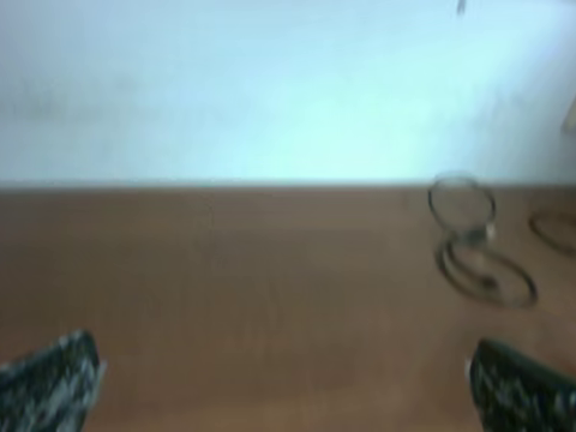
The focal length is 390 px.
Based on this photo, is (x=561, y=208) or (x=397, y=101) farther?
(x=561, y=208)

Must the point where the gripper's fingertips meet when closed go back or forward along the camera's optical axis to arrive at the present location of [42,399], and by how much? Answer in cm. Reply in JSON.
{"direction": "back", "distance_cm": 2.2}

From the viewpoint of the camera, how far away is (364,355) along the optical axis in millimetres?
418

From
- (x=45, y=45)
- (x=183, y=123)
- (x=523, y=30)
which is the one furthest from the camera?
(x=523, y=30)

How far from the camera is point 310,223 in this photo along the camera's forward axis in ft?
2.06

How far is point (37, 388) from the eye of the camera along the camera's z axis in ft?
0.23

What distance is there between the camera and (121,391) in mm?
351

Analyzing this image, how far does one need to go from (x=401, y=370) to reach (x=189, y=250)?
0.31 metres

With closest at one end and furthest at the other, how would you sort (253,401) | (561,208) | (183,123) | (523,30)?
(253,401) < (183,123) < (523,30) < (561,208)

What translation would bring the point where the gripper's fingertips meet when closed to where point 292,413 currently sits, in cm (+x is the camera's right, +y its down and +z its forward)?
(0.4, 14.6, 25.7)

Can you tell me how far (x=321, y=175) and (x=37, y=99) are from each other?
0.47m

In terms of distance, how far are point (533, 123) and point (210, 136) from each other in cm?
66.0

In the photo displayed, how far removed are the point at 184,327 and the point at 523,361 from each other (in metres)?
0.39

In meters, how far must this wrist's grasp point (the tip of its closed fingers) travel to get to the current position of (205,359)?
0.33

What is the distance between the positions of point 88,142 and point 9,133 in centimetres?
10.5

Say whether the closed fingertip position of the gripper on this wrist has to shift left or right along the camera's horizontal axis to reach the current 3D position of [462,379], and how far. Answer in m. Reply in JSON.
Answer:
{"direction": "right", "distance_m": 0.184}

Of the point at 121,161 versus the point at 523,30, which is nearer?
the point at 121,161

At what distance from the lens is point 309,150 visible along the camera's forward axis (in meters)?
0.71

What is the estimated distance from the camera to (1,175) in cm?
60.1

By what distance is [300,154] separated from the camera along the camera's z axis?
2.321ft

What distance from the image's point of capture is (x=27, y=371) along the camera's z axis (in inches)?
2.80

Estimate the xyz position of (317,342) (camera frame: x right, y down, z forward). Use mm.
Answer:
(32, 139, 426)

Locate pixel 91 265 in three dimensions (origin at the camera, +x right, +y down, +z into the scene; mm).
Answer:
(-243, 62, 483)

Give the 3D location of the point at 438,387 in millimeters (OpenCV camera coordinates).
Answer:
(155, 175, 395)

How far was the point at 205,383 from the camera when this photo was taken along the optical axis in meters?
0.37

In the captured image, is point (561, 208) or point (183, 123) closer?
point (183, 123)

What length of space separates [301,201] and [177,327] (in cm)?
33.7
